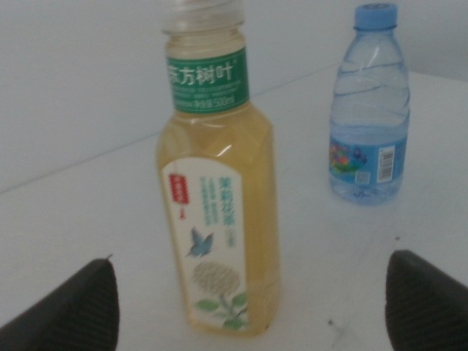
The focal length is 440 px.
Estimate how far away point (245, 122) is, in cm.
20.4
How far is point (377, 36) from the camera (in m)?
0.313
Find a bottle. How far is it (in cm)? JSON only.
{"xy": [370, 113], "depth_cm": 33.0}
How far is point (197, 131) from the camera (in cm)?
20.0
